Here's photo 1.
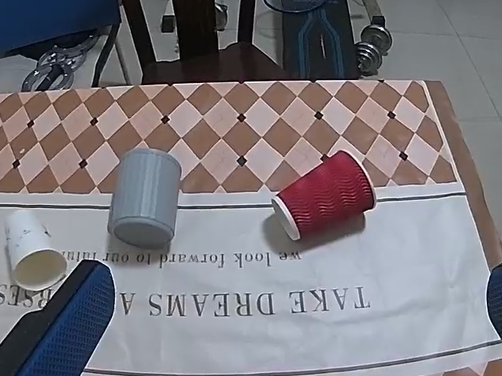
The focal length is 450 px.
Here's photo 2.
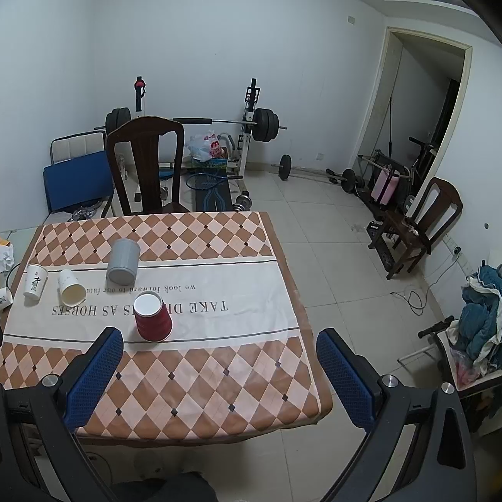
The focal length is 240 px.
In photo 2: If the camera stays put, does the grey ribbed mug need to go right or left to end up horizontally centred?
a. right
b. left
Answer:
a
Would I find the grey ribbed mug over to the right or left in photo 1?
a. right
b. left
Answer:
b
